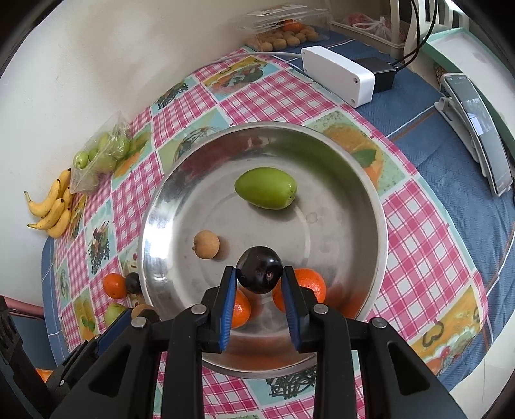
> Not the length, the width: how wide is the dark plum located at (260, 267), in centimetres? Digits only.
2.7
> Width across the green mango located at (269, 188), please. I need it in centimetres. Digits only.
3.5
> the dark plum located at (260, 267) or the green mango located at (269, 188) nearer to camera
dark plum
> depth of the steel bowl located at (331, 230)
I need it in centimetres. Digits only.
16.5
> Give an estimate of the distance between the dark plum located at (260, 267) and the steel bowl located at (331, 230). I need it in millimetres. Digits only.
84
